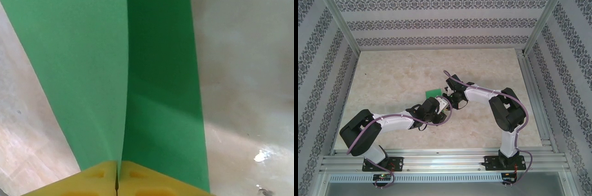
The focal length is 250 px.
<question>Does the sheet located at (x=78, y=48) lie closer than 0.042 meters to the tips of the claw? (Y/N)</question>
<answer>N</answer>
